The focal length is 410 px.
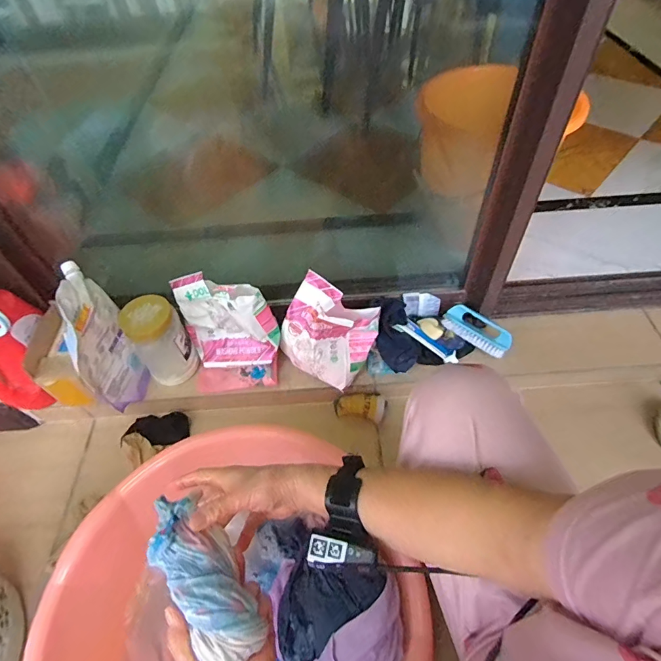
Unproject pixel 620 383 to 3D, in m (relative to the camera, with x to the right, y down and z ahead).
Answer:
(0.606, 0.112, 0.860)

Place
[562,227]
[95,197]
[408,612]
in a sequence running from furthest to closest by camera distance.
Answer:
[95,197] → [562,227] → [408,612]

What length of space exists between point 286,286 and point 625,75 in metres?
1.699

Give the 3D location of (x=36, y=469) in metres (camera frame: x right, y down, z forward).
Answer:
(-0.617, 0.291, 0.863)

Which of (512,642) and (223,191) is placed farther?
(223,191)

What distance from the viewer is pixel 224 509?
426mm

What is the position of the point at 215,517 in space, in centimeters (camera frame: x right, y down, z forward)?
(-11.8, 19.1, 42.1)

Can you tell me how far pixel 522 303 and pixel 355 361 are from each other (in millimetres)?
422

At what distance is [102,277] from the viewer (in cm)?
83.6

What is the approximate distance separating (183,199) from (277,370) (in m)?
0.708

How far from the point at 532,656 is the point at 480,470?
0.154 metres

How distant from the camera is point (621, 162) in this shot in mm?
1236

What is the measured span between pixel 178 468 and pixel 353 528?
35.2 centimetres

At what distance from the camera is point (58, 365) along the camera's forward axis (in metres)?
0.774

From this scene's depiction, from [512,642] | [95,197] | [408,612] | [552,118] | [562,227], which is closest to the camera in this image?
[512,642]

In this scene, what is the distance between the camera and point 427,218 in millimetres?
969

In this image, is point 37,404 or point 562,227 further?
point 562,227

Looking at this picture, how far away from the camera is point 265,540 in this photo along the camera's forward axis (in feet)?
2.241

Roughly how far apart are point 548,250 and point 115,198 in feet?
3.828

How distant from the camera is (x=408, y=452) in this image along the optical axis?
44.6 cm

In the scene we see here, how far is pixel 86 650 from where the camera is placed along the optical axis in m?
0.535

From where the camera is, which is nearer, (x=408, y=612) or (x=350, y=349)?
(x=408, y=612)

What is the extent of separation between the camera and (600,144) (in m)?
1.268
